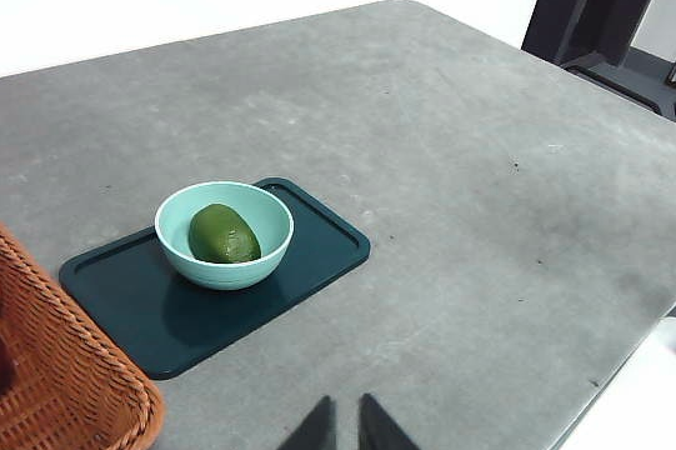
For the avocado versus the tray at (140, 313) in the camera frame, the vertical direction is up.
Horizontal centring requires the bowl at (175, 211) to move toward the right.
Considering only the image's vertical axis, the way the bowl at (175, 211) lies from the tray at (140, 313) is up.
